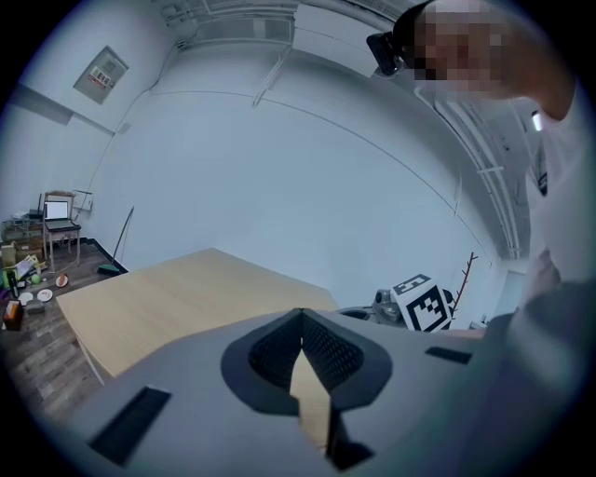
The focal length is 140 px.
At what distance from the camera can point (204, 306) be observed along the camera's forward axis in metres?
0.391

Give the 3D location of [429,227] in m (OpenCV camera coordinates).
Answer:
(1.405, -0.112, 1.187)

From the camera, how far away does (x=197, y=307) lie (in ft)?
1.218

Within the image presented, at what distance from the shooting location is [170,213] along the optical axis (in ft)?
3.081

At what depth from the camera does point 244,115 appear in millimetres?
934

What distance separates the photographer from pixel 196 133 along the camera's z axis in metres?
0.900

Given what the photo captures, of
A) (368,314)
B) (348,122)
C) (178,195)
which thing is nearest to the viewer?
(368,314)

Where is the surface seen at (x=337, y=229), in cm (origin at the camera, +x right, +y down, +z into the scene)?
(30.5, -6.8, 108.5)

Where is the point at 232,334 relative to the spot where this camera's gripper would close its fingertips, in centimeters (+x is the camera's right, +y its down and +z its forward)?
(-4.6, 0.2, -4.4)

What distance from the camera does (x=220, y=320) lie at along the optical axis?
372mm

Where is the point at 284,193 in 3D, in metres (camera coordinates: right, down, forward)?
(-0.108, -0.338, 1.025)

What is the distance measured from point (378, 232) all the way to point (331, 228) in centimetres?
44.1

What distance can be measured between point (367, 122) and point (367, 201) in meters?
0.811

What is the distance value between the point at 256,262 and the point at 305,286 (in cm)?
41.7

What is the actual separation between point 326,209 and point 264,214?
0.471 metres

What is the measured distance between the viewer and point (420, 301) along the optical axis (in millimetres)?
131

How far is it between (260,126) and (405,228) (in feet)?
5.201

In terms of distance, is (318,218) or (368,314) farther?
(318,218)

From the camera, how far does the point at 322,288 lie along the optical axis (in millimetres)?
1094

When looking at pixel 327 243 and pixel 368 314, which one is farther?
pixel 327 243

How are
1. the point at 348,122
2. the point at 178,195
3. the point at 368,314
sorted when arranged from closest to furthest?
1. the point at 368,314
2. the point at 178,195
3. the point at 348,122

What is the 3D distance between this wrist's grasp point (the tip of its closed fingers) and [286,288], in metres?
0.769

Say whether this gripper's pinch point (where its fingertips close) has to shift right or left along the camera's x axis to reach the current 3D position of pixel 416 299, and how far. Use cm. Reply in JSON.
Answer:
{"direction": "right", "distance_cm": 13.6}

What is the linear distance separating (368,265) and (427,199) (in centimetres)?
101.1

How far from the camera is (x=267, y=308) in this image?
545mm

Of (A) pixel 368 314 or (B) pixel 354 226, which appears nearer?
(A) pixel 368 314

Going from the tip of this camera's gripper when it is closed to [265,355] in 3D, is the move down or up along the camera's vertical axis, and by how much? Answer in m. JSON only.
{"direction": "down", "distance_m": 0.017}
